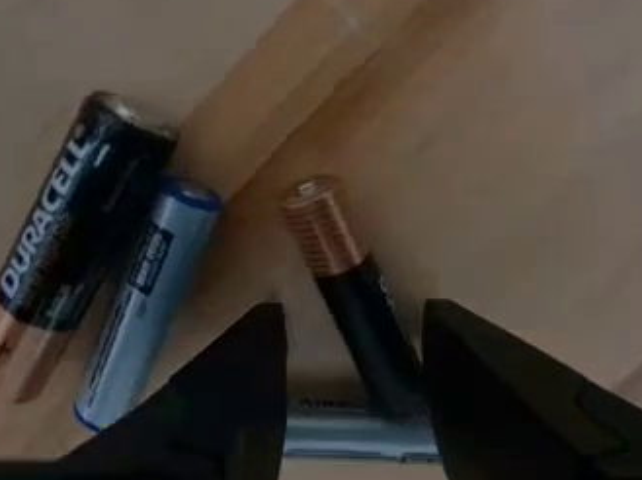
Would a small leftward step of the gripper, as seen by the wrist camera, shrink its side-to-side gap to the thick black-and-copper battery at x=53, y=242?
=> yes
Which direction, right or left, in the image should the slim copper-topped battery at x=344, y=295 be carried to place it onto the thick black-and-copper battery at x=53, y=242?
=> left
